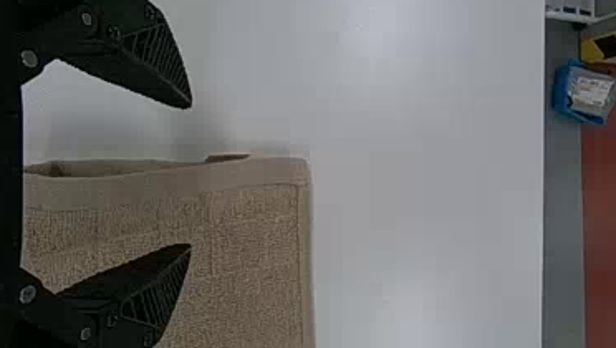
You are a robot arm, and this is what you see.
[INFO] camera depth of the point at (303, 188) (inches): 10
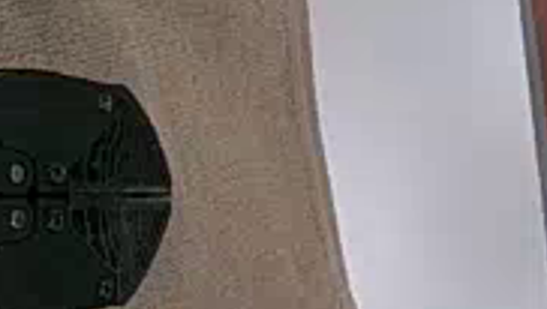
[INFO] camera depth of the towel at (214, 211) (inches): 11
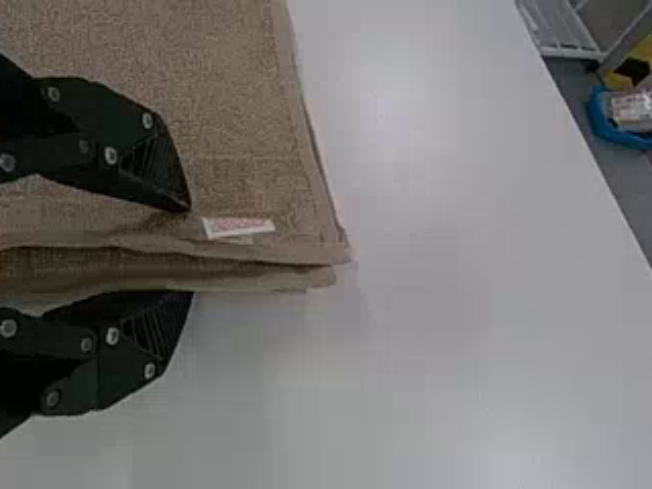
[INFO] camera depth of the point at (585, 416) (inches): 9
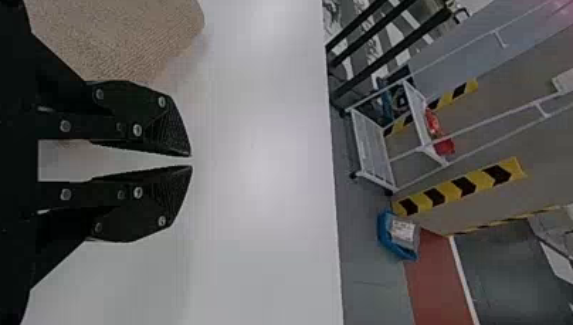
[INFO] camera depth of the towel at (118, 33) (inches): 10
